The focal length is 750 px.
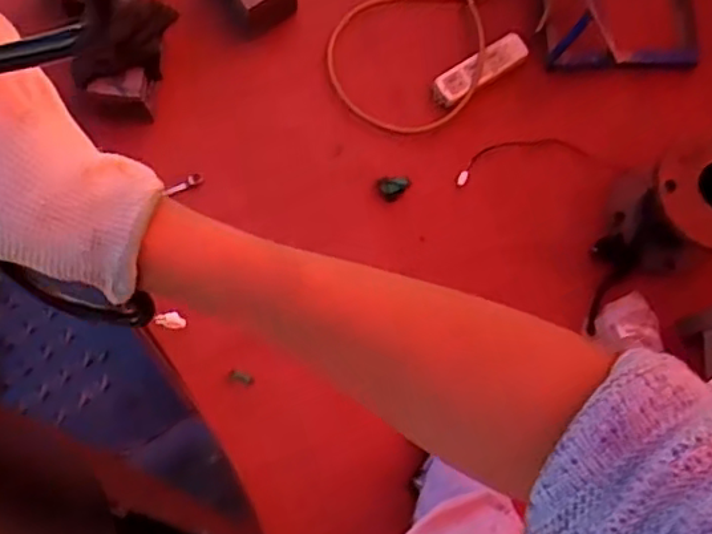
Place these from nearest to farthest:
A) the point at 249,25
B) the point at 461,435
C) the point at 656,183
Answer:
the point at 461,435 → the point at 656,183 → the point at 249,25

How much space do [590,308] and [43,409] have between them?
2.828 ft

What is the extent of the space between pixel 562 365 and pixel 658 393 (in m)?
0.03

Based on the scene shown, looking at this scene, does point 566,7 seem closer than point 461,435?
No

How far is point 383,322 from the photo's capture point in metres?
0.26

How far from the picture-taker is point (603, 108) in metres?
1.29

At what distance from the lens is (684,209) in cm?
116.0

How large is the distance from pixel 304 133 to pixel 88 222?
110.4 centimetres

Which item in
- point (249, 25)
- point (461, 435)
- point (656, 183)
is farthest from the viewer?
point (249, 25)

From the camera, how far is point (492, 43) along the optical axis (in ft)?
4.59

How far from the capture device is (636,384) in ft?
0.82

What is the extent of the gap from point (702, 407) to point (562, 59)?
1265 mm

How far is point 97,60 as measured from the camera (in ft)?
3.94

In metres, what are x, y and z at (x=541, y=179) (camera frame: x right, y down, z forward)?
(0.316, -0.148, 1.295)

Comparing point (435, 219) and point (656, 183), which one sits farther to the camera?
point (435, 219)

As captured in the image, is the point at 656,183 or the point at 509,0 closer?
the point at 656,183

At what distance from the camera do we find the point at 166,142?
4.217 ft

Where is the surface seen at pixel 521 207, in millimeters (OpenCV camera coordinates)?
(284, -102, 1303)

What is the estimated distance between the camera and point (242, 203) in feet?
4.32

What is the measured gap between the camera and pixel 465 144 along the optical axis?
4.353 feet

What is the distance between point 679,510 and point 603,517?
0.074 feet

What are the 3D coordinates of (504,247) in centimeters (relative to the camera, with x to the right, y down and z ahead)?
(25.6, -3.3, 131.1)

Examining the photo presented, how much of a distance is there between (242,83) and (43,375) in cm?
66.3
